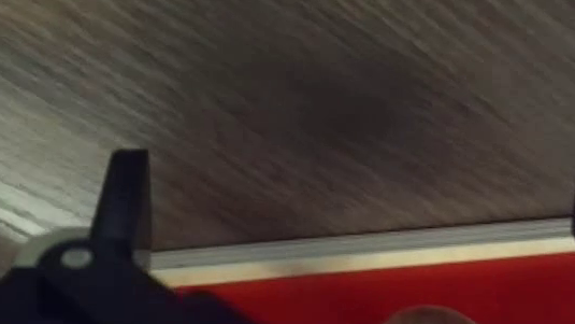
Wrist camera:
**Question:** How much further away from here is the spot at column 231, row 154 than the spot at column 100, row 286? (in millimeters)
**Answer:** roughly 101 millimetres

**Question:** Guess how far the spot at column 331, row 216 is from the lens. (in millimeters)
**Answer:** roughly 222 millimetres

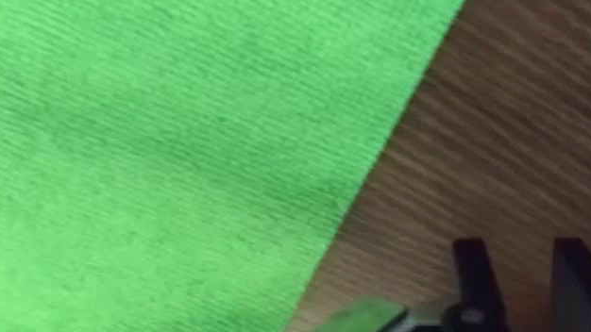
**Question:** Guess how far the spot at column 587, row 130 is from the lens. (in millimeters)
**Answer:** roughly 178 millimetres

